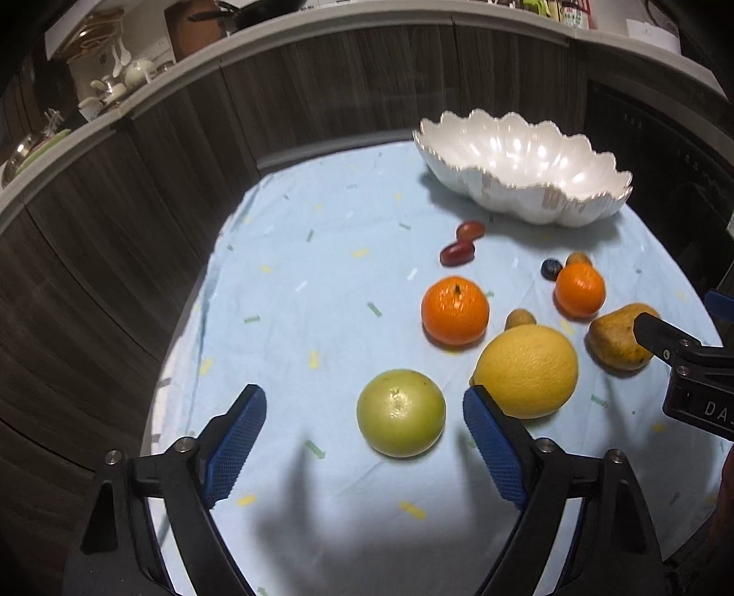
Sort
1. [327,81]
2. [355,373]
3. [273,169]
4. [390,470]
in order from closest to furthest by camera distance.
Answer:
[390,470] < [355,373] < [327,81] < [273,169]

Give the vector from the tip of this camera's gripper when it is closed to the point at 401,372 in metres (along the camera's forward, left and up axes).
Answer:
(0.012, -0.019, 0.004)

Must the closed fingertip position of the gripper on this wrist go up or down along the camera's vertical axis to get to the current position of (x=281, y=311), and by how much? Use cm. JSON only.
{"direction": "up", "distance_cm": 3.5}

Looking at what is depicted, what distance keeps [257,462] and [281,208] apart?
0.30m

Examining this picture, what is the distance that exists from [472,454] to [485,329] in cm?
9.1

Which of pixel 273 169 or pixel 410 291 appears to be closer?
pixel 410 291

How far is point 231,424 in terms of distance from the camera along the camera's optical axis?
0.08 metres

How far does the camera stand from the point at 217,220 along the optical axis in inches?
32.78

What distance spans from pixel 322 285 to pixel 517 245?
7.48 inches

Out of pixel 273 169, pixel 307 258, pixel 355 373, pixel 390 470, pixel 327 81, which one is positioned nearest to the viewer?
pixel 390 470

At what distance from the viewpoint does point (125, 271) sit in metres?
0.58

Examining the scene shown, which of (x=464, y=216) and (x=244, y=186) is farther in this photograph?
(x=244, y=186)

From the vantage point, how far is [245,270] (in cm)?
26.8

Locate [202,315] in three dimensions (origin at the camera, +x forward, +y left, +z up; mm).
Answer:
(233, 150, -3)

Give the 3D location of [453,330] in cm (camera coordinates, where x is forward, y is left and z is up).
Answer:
(17.0, -5.6, -1.1)

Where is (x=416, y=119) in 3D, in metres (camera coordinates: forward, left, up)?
(0.613, -0.138, 0.511)

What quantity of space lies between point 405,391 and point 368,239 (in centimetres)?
18.1

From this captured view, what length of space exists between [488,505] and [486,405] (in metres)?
0.08

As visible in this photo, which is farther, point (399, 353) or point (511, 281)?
point (511, 281)

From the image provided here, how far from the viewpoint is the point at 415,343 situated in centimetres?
19.3

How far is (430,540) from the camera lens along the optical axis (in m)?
0.11

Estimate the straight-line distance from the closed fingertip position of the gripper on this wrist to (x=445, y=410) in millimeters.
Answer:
46

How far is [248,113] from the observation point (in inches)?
22.31

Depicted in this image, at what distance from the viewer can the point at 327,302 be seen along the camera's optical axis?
0.23 meters

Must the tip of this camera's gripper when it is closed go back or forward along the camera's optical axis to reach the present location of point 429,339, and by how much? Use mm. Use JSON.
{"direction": "forward", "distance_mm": 63}

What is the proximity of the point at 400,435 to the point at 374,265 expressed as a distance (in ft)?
0.53

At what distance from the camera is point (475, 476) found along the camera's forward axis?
13.0 centimetres
